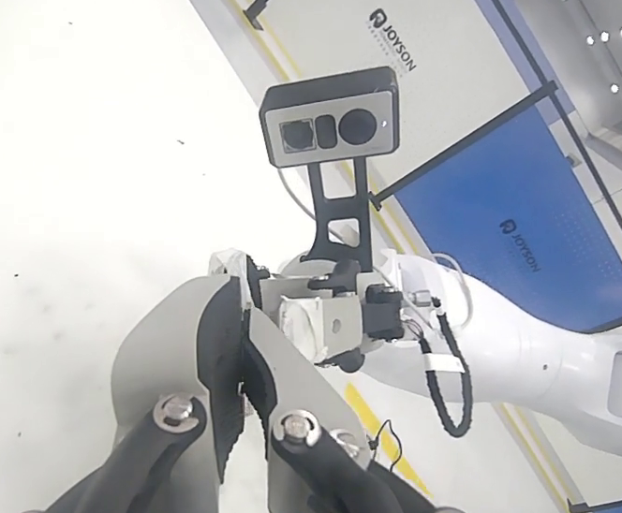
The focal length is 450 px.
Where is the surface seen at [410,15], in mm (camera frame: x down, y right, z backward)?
(-1232, 505, -2516)

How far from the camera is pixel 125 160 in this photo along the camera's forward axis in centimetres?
35.6

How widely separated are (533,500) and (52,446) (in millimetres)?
3517

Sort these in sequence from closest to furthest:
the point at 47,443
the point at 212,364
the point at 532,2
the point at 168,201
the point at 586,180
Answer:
the point at 212,364, the point at 47,443, the point at 168,201, the point at 586,180, the point at 532,2

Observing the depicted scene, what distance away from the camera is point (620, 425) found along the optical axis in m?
0.395

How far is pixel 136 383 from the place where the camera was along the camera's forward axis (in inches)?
3.69

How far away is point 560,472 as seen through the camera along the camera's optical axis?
3376 mm

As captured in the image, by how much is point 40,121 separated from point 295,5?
271.2cm

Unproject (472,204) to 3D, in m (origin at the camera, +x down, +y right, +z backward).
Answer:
(-0.292, 0.925, -2.770)

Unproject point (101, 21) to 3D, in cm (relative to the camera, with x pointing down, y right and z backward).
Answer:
(-22.4, -19.7, -42.4)

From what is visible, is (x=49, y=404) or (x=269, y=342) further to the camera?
(x=49, y=404)

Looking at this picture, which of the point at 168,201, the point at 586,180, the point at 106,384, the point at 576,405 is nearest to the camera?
the point at 106,384

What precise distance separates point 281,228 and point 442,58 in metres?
2.353

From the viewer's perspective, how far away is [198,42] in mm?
582

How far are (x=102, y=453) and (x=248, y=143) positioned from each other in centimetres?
42.5

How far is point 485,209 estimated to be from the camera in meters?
2.753

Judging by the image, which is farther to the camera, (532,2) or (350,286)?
(532,2)

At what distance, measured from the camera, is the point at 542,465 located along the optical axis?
3.332 m

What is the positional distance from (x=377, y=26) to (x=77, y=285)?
2.675 meters

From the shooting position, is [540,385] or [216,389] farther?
[540,385]

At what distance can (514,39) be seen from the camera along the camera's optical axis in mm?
2426

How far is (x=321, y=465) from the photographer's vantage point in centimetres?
7.9

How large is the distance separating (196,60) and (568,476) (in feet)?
13.178
